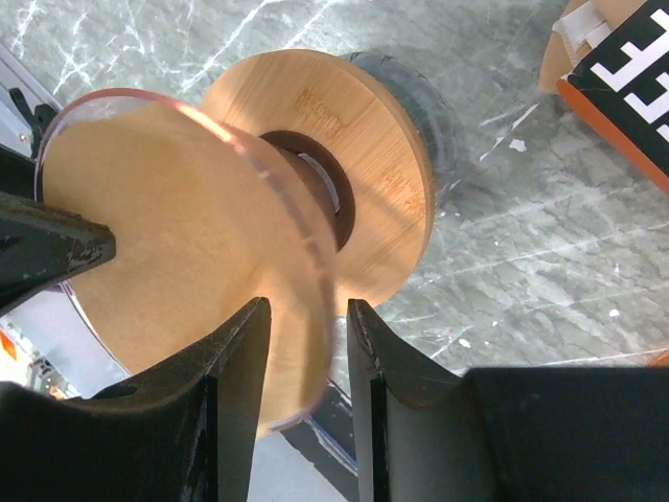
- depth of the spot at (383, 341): 4.0 in.
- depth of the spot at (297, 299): 5.7 in.
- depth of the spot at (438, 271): 12.0 in.
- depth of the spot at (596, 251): 9.9 in.
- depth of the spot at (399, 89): 10.4 in.
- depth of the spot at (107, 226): 6.1 in.
